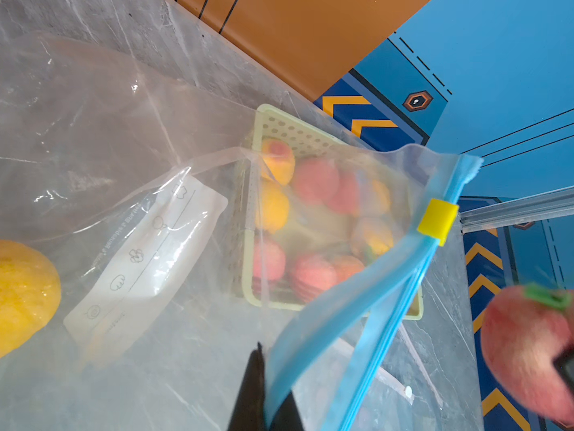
<question>Given the surface at (467, 24) and the surface at (440, 271), return the one farther from the camera.</question>
<answer>the surface at (440, 271)</answer>
